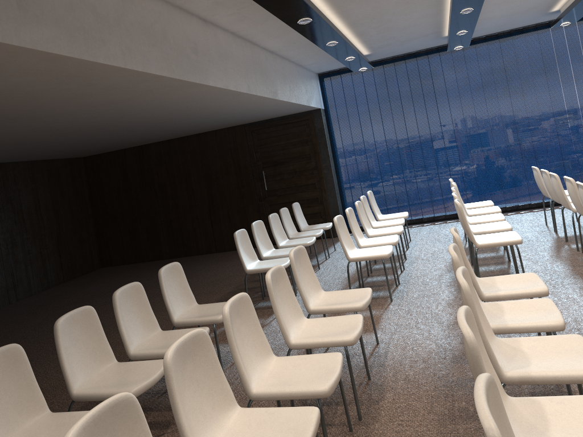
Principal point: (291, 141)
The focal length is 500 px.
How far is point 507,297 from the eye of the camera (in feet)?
10.9

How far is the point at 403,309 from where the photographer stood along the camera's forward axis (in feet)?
15.6

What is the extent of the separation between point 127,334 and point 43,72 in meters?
1.90

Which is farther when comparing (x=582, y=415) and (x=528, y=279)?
(x=528, y=279)

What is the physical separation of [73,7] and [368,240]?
168 inches

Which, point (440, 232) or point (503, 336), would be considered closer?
point (503, 336)

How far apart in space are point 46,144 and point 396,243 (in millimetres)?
5219

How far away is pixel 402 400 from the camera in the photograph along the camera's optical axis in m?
3.11

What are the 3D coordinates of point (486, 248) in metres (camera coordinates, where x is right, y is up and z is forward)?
(2.55, -1.41, 6.53)

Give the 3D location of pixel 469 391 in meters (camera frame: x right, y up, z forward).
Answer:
(1.10, -1.54, 3.08)

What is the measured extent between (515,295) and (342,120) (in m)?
6.45

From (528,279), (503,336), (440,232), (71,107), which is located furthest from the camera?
(440,232)

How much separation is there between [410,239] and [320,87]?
3470 mm

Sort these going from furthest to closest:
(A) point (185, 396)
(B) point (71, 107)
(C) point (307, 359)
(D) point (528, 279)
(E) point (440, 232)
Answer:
(E) point (440, 232) > (B) point (71, 107) > (D) point (528, 279) > (C) point (307, 359) > (A) point (185, 396)

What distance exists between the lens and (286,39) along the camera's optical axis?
6.51 meters

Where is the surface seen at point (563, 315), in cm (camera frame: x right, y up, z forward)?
(216, -138, 397)

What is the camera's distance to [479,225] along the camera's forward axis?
18.9 ft

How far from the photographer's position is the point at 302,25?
506 cm

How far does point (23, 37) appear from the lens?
272cm

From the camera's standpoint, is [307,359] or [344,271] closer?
[307,359]

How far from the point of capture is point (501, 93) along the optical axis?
8.76 m

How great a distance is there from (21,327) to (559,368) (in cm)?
685

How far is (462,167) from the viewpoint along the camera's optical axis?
8.95 m
